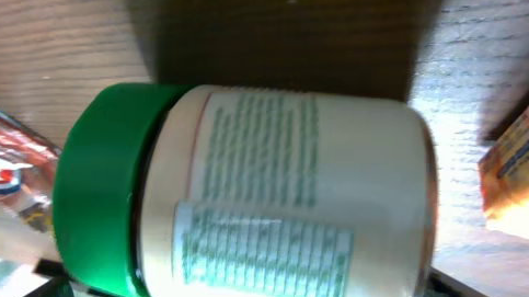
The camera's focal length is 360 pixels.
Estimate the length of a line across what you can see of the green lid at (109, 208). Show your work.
Actual size: about 5.4 cm
Edges: (96, 289), (131, 84)
Size in pixels = sqrt((131 - 96)^2 + (289 - 84)^2) = 208 px
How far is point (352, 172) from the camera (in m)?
0.070
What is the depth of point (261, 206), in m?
0.072
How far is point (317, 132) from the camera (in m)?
0.076
